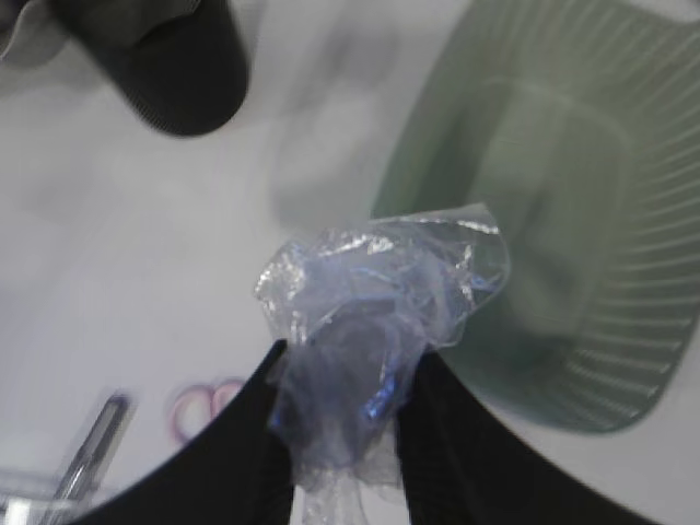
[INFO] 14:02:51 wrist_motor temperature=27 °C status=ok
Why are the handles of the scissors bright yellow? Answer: The scissors' handles are pink, not yellow.
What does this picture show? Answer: It shows a gripper holding crumpled clear plastic over a light surface, next to a green basket.
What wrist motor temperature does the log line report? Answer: 27 °C
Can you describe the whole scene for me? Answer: A dark gripper holds a crumpled piece of clear plastic above a pale surface. A green ribbed basket sits on the right, with a dark cylindrical object at the upper left. Pink-handled scissors and a pen-like object lie near the lower left.
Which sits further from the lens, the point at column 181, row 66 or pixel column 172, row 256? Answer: Pixel column 172, row 256
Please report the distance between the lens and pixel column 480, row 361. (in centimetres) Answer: 31.0 cm
